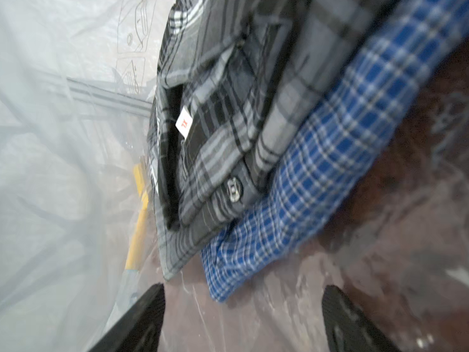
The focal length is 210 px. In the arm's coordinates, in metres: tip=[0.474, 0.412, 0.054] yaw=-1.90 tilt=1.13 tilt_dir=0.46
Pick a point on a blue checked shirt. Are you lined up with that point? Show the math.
Blue checked shirt: pixel (339, 146)
Going straight down, the gripper lands at: (301, 282)
Gap right in the image ≈ 0.052 m
Gap up in the image ≈ 0.049 m
Image right, in the arm's axes = (cos(yaw), sin(yaw)) = (cos(-1.90), sin(-1.90)) = (-0.323, -0.946)
Image up, in the arm's axes = (-sin(yaw), cos(yaw)) = (0.946, -0.323)
Move = gap right × image right + gap up × image up = 0.052 × (-0.323, -0.946) + 0.049 × (0.946, -0.323) = (0.030, -0.065) m
Goal = tip + move = (0.474, 0.412) + (0.030, -0.065) = (0.504, 0.347) m
Length of the move = √(0.030² + (-0.065)²) = 0.072 m
Lined up (within 0.02 m)? 0.072 ≥ 0.02, so no
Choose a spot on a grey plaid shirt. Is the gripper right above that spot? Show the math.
Grey plaid shirt: pixel (241, 95)
Going straight down, the gripper lands at: (301, 282)
Gap right in the image ≈ 0.006 m (measured in the arm's xy plane; from this camera angle, the point appears left of the landing spot)
Gap up in the image ≈ 0.087 m
Image right, in the arm's axes = (cos(yaw), sin(yaw)) = (cos(-1.90), sin(-1.90)) = (-0.323, -0.946)
Image up, in the arm's axes = (-sin(yaw), cos(yaw)) = (0.946, -0.323)
Move = gap right × image right + gap up × image up = 0.006 × (-0.323, -0.946) + 0.087 × (0.946, -0.323) = (0.080, -0.034) m
Goal = tip + move = (0.474, 0.412) + (0.080, -0.034) = (0.554, 0.378) m
Length of the move = √(0.080² + (-0.034)²) = 0.087 m
Lined up (within 0.02 m)? 0.087 ≥ 0.02, so no
